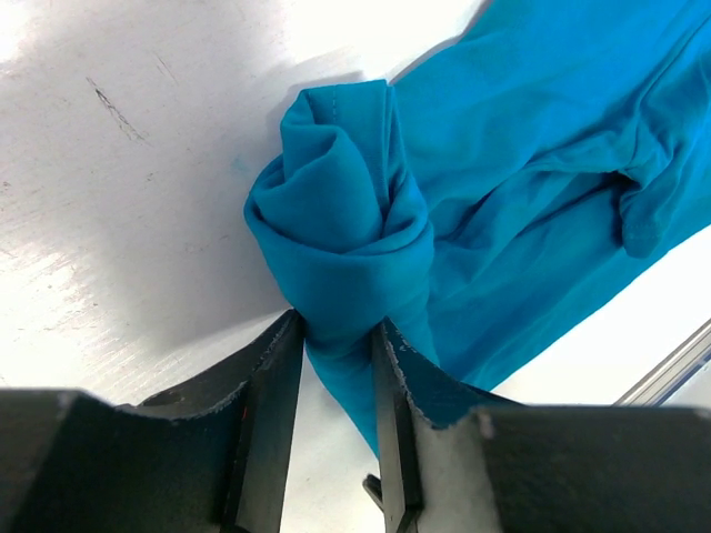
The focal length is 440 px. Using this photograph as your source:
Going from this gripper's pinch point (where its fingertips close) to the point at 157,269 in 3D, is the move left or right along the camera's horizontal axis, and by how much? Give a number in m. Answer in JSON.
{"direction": "left", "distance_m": 0.052}

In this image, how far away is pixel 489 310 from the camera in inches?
7.99

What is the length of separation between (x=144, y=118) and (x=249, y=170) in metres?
0.03

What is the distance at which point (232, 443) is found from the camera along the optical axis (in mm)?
64

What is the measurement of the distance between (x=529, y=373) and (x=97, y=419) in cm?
27.9

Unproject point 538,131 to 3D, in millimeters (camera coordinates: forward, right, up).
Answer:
(164, 70, 52)

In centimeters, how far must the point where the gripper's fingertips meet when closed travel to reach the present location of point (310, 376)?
4.2

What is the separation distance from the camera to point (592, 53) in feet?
0.54

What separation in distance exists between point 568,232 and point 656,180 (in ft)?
0.15

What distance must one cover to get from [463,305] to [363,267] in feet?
0.29

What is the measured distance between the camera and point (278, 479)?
0.10 metres

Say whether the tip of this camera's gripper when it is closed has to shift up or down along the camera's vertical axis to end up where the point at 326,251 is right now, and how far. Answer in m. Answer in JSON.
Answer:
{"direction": "up", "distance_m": 0.022}

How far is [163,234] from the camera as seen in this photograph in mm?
123

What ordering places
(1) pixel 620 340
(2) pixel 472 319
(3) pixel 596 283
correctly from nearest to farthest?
(2) pixel 472 319, (3) pixel 596 283, (1) pixel 620 340

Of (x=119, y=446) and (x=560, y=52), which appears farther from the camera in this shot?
(x=560, y=52)

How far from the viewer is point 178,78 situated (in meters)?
0.11

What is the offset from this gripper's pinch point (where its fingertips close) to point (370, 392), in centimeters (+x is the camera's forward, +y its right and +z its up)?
(1.0, 1.2, -2.8)

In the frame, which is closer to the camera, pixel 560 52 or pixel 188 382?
pixel 188 382

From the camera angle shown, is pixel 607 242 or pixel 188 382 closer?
pixel 188 382

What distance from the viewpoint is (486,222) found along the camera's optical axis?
0.560ft

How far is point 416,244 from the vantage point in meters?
0.13

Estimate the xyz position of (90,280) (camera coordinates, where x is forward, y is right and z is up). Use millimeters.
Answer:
(119, -72, -3)

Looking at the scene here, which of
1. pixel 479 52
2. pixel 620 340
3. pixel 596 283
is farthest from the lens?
pixel 620 340

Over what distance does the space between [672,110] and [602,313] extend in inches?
5.69

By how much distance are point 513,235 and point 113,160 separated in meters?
0.15

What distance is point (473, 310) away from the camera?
198 mm

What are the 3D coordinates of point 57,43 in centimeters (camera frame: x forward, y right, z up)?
(9.3, -6.4, 4.9)
